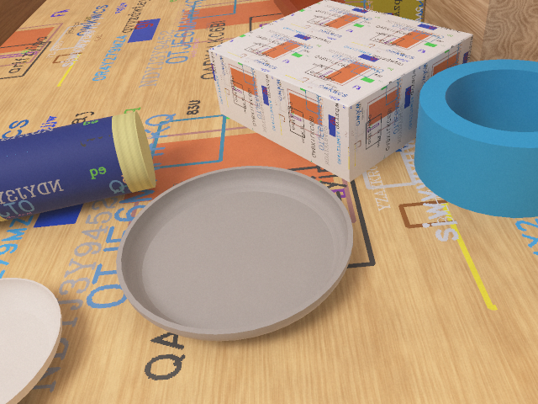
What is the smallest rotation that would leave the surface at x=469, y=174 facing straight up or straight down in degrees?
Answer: 90
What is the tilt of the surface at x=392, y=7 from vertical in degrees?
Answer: 0
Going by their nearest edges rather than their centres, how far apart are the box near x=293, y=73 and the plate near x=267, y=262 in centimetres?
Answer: 2.7
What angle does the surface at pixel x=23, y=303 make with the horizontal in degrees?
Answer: 39
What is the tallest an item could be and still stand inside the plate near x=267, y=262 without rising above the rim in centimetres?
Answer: 1.3
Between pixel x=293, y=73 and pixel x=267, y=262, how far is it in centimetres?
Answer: 13.3
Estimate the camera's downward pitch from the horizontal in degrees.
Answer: 39
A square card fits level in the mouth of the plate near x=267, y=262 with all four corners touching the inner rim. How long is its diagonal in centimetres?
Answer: 12.5
